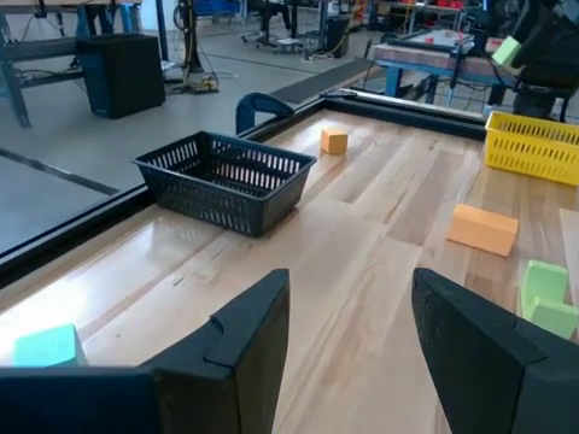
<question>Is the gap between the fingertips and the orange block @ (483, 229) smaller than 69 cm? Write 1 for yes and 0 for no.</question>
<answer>1</answer>
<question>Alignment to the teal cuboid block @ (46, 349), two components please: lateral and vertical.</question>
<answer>left 16.4 cm / down 8.6 cm</answer>
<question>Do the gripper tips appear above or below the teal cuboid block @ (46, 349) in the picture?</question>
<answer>above</answer>
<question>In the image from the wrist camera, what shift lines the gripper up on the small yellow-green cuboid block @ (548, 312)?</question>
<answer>right 15.3 cm / down 10.3 cm</answer>
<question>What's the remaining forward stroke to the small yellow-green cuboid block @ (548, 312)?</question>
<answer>14.4 cm</answer>
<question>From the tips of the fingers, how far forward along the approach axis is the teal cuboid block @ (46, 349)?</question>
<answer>8.2 cm</answer>
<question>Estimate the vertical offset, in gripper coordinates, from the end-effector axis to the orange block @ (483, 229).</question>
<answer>down 8.2 cm</answer>
